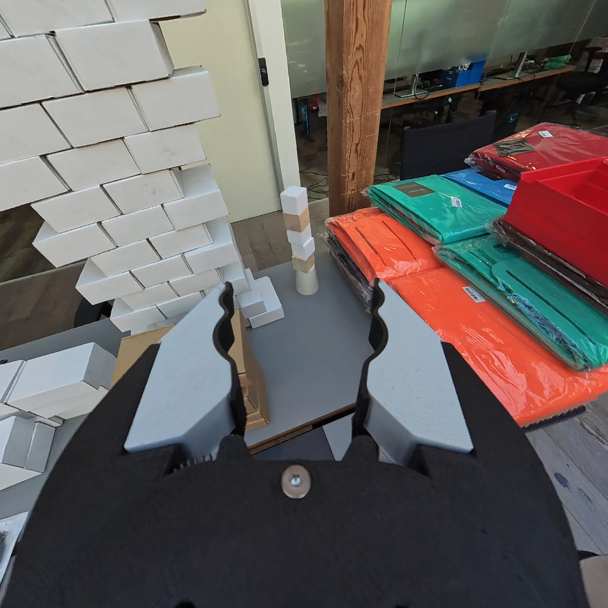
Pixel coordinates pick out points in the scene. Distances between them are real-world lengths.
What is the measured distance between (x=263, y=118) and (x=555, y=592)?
2.634 meters

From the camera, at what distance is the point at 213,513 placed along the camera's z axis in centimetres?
4.6

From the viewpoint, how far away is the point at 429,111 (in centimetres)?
278.3

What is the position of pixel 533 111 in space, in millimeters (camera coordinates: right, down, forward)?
(3357, -2814, 3737)

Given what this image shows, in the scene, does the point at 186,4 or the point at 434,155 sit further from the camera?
the point at 434,155

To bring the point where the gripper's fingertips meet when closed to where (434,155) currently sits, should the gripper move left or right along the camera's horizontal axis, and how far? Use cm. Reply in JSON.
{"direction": "right", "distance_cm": 59.6}

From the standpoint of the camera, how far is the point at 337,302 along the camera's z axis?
0.831 m

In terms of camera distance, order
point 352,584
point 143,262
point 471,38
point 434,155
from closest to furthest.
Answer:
point 352,584
point 143,262
point 434,155
point 471,38

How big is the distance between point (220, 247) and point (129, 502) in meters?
0.536

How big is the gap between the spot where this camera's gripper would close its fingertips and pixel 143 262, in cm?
49.5

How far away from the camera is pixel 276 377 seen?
0.681 metres

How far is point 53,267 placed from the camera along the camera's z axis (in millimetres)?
2461

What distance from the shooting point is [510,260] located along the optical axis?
561 mm

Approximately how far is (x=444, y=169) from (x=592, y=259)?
3.157 ft

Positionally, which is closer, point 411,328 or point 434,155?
point 411,328

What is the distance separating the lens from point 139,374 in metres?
0.078

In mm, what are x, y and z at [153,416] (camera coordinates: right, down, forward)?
(-39, 29, 66)

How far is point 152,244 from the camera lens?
50.5 cm

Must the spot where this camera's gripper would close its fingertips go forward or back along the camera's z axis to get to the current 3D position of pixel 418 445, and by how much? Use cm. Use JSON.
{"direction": "back", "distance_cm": 9.2}

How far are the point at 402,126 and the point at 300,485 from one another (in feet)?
13.746

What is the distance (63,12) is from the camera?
28.4 centimetres

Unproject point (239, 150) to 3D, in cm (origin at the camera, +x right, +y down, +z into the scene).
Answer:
(-56.0, -134.1, 222.9)

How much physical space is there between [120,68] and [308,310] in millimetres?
640

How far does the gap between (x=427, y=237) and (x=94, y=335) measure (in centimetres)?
105.9

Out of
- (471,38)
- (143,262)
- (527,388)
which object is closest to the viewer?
(527,388)

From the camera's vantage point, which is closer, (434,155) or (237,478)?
(237,478)

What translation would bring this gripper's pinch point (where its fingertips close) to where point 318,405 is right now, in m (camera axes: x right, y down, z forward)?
(0.036, 0.261, 0.469)
